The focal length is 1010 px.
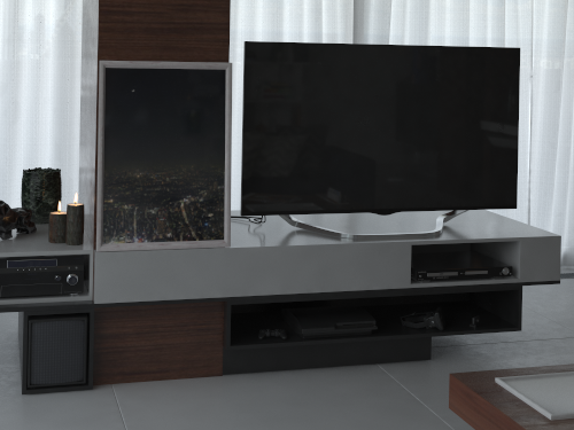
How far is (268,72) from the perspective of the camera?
160 inches

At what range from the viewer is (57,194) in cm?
433

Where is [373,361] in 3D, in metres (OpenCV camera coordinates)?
(0.35, 0.58, 4.21)

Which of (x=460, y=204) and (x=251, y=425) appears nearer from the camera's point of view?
(x=251, y=425)

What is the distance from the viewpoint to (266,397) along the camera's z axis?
382 centimetres

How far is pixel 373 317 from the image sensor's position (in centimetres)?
443

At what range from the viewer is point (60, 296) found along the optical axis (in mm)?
3851

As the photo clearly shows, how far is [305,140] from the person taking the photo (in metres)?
4.14

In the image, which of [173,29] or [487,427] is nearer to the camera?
[487,427]

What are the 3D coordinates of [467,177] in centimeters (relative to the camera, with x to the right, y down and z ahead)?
(78, -16, 437)

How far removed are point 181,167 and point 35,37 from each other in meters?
1.69

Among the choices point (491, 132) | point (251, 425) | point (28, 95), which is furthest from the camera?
point (28, 95)

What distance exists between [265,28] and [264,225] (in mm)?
1456

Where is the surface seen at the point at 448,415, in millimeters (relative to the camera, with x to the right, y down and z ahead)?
(561, 687, 3669)

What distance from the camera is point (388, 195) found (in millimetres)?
4283

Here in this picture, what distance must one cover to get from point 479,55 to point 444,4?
1.42 metres

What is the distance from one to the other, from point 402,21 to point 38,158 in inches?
82.4

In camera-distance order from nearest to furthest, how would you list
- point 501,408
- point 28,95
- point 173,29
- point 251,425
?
point 501,408, point 251,425, point 173,29, point 28,95

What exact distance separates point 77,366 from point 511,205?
6.32ft

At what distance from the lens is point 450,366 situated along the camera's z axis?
4216 mm

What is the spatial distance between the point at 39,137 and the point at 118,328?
163 centimetres

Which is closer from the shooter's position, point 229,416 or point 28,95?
point 229,416

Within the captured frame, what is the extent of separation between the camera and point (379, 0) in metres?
5.52
